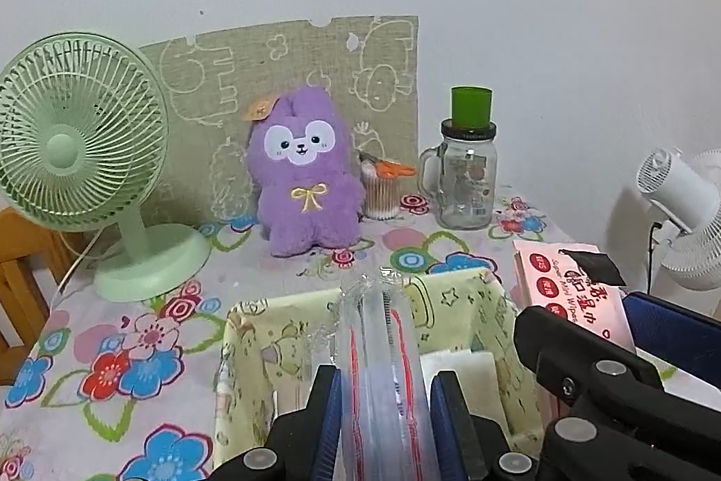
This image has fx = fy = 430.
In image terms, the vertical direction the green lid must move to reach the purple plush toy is down.
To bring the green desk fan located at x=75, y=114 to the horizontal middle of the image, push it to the right.
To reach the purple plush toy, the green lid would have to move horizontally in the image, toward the left.
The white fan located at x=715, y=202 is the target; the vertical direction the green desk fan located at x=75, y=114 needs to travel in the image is down.
